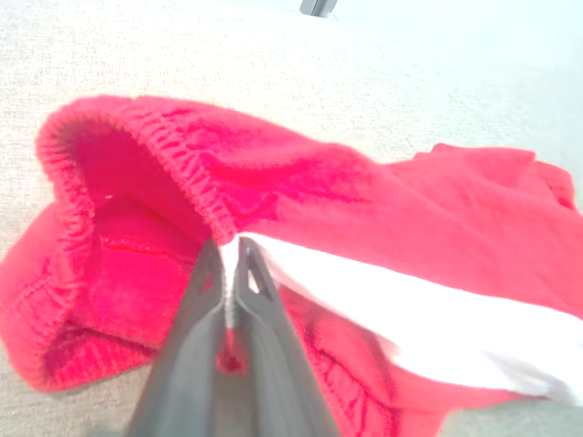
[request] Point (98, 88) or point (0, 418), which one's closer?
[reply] point (0, 418)
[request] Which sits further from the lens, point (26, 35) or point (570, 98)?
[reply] point (570, 98)
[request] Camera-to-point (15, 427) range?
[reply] 9.2 cm
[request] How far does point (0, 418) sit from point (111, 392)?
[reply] 3.3 cm
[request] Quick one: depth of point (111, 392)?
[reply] 10.8 cm
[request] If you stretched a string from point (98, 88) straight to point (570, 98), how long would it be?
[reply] 50.5 cm
